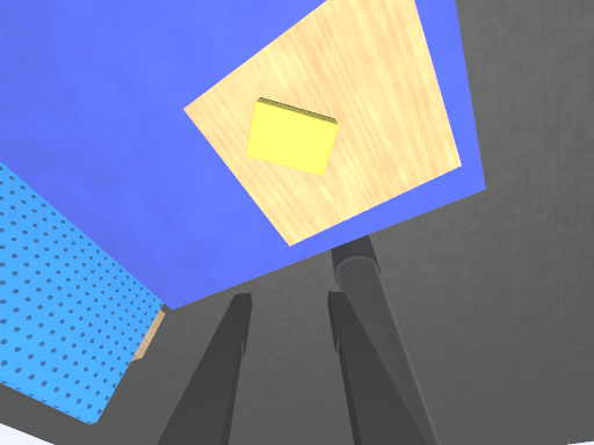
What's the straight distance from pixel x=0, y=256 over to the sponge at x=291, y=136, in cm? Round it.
Roughly 52cm
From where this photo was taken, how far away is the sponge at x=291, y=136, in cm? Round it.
Roughly 35cm
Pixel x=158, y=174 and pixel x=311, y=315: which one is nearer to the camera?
Pixel x=158, y=174
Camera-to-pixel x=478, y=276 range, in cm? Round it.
Roughly 160cm
